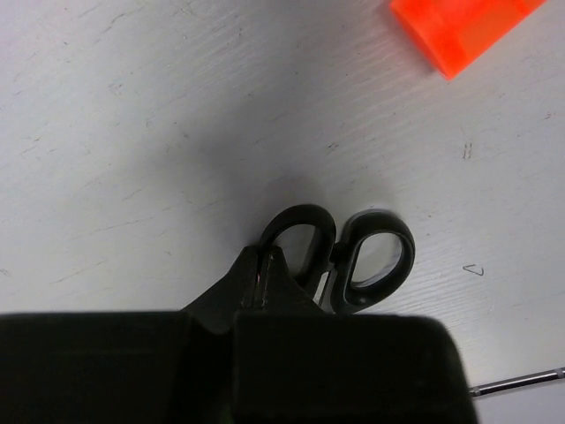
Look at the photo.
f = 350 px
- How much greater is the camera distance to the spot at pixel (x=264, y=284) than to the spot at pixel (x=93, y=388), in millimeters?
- about 69 mm
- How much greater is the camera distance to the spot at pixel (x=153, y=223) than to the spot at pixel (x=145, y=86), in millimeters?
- about 34 mm
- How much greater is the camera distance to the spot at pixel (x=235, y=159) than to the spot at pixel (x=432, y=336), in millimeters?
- about 88 mm
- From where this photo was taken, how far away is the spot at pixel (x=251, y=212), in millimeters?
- about 136 mm
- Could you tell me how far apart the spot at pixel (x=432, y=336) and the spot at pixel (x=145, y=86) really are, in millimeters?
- about 103 mm
